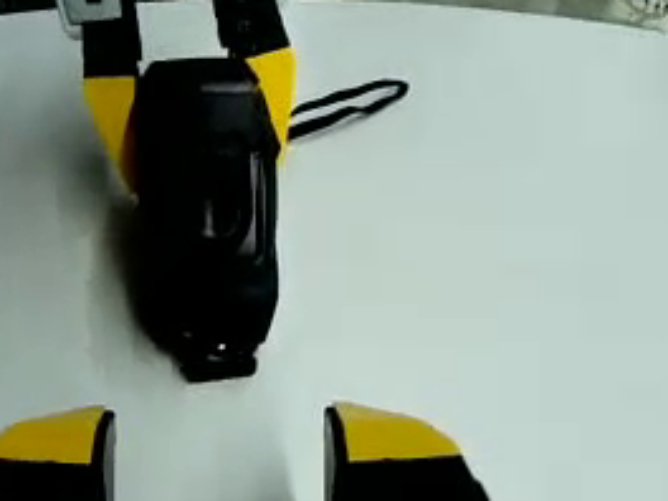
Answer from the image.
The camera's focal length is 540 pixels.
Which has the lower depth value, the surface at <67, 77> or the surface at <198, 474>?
The surface at <198, 474>.
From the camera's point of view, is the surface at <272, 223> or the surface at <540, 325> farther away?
The surface at <540, 325>.
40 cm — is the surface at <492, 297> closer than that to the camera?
Yes.
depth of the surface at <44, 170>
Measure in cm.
24.6 cm.
